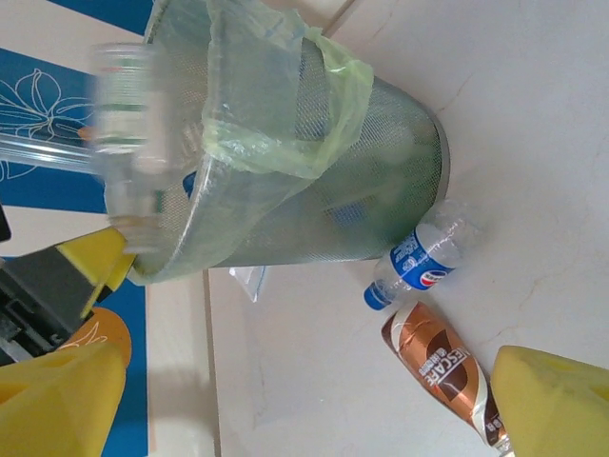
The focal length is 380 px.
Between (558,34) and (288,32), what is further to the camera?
(558,34)

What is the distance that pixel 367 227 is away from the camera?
14.08 inches

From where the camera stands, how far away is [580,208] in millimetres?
308

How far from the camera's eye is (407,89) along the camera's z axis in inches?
18.21

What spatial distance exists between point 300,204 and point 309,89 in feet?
0.279

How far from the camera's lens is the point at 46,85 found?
658mm

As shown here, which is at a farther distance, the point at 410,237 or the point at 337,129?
the point at 410,237

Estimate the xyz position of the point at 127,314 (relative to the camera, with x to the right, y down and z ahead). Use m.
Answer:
(-0.387, 0.189, 0.818)

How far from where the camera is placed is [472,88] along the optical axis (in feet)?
1.291

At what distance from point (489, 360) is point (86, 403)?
370 mm

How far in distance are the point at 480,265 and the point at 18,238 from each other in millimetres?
835

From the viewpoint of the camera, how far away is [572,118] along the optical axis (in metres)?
0.319

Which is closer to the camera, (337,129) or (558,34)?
(337,129)

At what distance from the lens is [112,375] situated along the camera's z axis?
0.090 m

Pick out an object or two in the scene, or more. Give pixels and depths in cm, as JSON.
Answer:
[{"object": "small blue-capped bottle", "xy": [419, 259], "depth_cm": 36.5}, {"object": "brown bottle", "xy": [440, 367], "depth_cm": 34.2}]

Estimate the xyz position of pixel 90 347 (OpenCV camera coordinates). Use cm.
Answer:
(-4.9, 2.7, 8.6)

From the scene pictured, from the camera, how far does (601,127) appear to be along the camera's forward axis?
0.302 m

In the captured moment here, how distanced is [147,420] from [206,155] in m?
0.757
